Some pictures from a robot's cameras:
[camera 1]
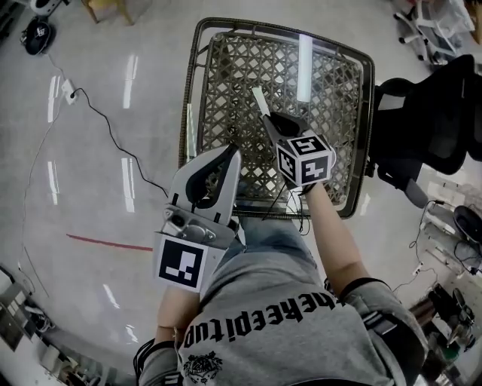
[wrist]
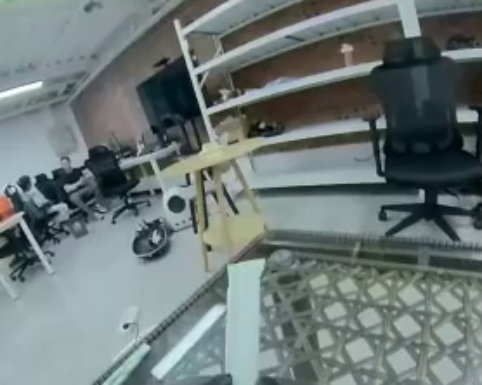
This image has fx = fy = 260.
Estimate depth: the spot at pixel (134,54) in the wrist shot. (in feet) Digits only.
12.0
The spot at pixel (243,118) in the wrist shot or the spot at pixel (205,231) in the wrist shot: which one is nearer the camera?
spot at pixel (205,231) in the wrist shot
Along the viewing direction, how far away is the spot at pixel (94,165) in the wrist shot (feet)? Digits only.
12.0
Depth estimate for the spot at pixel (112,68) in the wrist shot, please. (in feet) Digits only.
13.3
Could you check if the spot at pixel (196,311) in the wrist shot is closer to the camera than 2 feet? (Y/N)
Y.
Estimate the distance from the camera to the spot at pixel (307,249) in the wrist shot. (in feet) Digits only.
1.3
